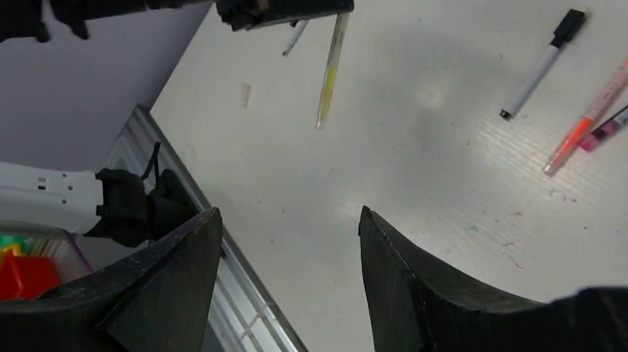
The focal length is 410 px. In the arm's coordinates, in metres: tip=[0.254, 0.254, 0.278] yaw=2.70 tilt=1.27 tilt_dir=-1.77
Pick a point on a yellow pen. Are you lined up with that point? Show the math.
Yellow pen: at (342, 19)
Where the gripper would land if lowered vertically: (494, 264)
Error right in the image: about -0.052 m
Error up in the image: about 0.187 m
Image right, in the arm's axes = (cos(yaw), sin(yaw)) = (cos(2.70), sin(2.70)) = (-0.904, 0.427)
Image up, in the arm's axes = (-sin(yaw), cos(yaw)) = (-0.427, -0.904)
Move = error right * image right + error up * image up = -0.052 * (-0.904, 0.427) + 0.187 * (-0.427, -0.904) = (-0.033, -0.191) m
New position = tip + move = (0.254, 0.254) + (-0.033, -0.191) = (0.221, 0.063) m
Distance to move = sqrt((-0.033)^2 + (-0.191)^2) = 0.194 m
Lined up (within 0.02 m)? 0.194 >= 0.02, so no
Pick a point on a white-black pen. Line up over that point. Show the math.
White-black pen: at (571, 24)
Where the gripper would land if lowered vertically: (494, 264)
Error right in the image: about 0.091 m
Error up in the image: about 0.193 m
Image right, in the arm's axes = (cos(yaw), sin(yaw)) = (cos(2.70), sin(2.70)) = (-0.904, 0.427)
Image up, in the arm's axes = (-sin(yaw), cos(yaw)) = (-0.427, -0.904)
Move = error right * image right + error up * image up = 0.091 * (-0.904, 0.427) + 0.193 * (-0.427, -0.904) = (-0.165, -0.136) m
New position = tip + move = (0.254, 0.254) + (-0.165, -0.136) = (0.089, 0.118) m
Distance to move = sqrt((-0.165)^2 + (-0.136)^2) = 0.214 m
Lined up already (within 0.02 m)? 0.214 >= 0.02, so no
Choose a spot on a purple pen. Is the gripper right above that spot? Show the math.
Purple pen: at (590, 145)
Where the gripper would land if lowered vertically: (494, 264)
Error right in the image: about 0.085 m
Error up in the image: about 0.087 m
Image right, in the arm's axes = (cos(yaw), sin(yaw)) = (cos(2.70), sin(2.70)) = (-0.904, 0.427)
Image up, in the arm's axes = (-sin(yaw), cos(yaw)) = (-0.427, -0.904)
Move = error right * image right + error up * image up = 0.085 * (-0.904, 0.427) + 0.087 * (-0.427, -0.904) = (-0.114, -0.042) m
New position = tip + move = (0.254, 0.254) + (-0.114, -0.042) = (0.140, 0.212) m
Distance to move = sqrt((-0.114)^2 + (-0.042)^2) = 0.121 m
Lined up (within 0.02 m)? 0.121 >= 0.02, so no
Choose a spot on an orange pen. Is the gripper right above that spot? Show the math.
Orange pen: at (561, 151)
Where the gripper would land if lowered vertically: (494, 264)
Error right in the image: about 0.066 m
Error up in the image: about 0.087 m
Image right, in the arm's axes = (cos(yaw), sin(yaw)) = (cos(2.70), sin(2.70)) = (-0.904, 0.427)
Image up, in the arm's axes = (-sin(yaw), cos(yaw)) = (-0.427, -0.904)
Move = error right * image right + error up * image up = 0.066 * (-0.904, 0.427) + 0.087 * (-0.427, -0.904) = (-0.097, -0.050) m
New position = tip + move = (0.254, 0.254) + (-0.097, -0.050) = (0.157, 0.204) m
Distance to move = sqrt((-0.097)^2 + (-0.050)^2) = 0.109 m
Lined up (within 0.02 m)? 0.109 >= 0.02, so no
